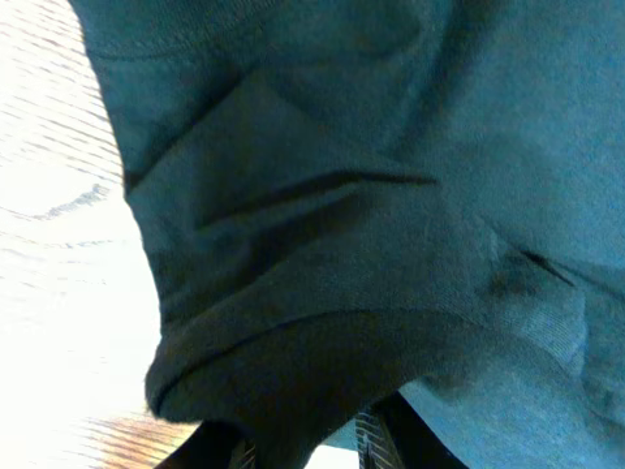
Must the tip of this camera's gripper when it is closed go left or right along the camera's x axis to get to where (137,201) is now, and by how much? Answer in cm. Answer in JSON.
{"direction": "left", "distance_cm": 5.9}

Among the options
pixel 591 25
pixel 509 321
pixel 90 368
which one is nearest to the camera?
pixel 591 25

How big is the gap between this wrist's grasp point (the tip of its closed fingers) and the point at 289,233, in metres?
0.051

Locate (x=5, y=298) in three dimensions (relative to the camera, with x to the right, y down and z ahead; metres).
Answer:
(-0.120, 0.025, 0.166)

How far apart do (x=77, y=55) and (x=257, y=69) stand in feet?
0.179

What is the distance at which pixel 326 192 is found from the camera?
0.430 ft

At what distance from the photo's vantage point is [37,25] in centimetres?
12.4

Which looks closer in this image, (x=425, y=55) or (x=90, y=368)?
(x=425, y=55)

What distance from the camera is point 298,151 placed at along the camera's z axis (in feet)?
0.425

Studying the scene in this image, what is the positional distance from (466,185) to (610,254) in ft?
0.185

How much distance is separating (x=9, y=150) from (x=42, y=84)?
2.7 centimetres

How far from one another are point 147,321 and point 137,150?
6.9cm

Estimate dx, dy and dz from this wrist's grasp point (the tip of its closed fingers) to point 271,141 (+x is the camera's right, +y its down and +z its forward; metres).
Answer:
(-0.013, -0.062, 0.034)

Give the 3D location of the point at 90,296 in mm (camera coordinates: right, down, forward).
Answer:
(-86, 24, 164)

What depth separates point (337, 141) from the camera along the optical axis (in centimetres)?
12.8

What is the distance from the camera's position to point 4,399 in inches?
7.48

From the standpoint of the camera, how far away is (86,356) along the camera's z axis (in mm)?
177

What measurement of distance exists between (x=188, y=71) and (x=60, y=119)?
4.7 centimetres

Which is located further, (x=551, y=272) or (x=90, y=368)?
(x=90, y=368)

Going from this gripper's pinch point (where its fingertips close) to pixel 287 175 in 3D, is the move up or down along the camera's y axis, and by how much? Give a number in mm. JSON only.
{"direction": "up", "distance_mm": 52}

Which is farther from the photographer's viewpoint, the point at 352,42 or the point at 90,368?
the point at 90,368

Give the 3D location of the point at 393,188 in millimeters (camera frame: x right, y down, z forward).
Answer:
(25, -14, 131)

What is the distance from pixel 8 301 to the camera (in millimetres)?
167

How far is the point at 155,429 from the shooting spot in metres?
0.194

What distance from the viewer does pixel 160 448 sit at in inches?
7.89

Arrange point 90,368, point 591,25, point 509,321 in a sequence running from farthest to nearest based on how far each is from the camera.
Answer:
point 90,368, point 509,321, point 591,25

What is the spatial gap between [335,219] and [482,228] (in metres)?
0.049
